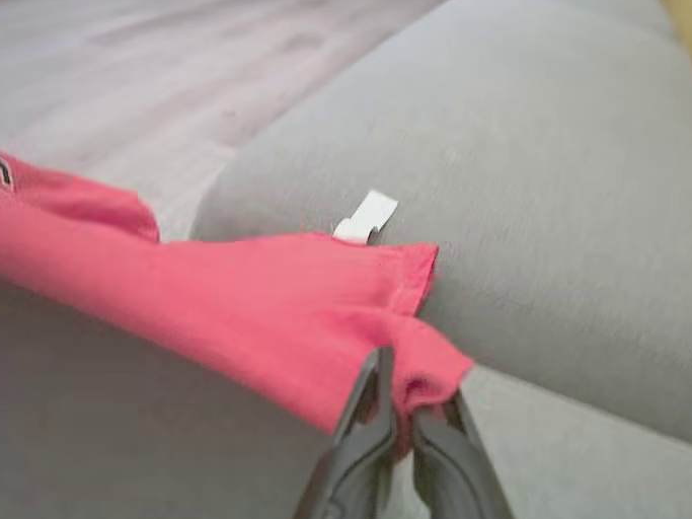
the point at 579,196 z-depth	43.0 cm
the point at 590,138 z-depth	52.3 cm
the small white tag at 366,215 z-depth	40.2 cm
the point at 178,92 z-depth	137.9 cm
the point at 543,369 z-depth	35.4 cm
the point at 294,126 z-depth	50.3 cm
